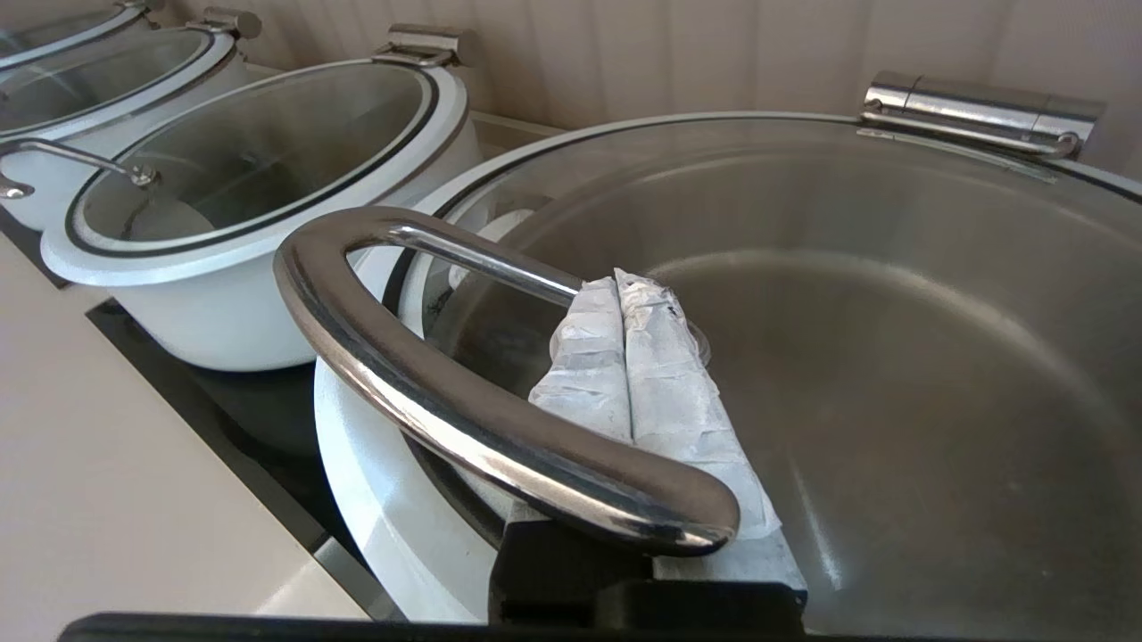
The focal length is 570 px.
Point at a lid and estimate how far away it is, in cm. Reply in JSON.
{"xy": [299, 145], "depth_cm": 55.4}
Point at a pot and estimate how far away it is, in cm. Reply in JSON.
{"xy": [897, 266], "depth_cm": 29.8}
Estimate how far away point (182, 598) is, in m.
0.311
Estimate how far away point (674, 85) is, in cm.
47.9
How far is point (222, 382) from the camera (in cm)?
43.8
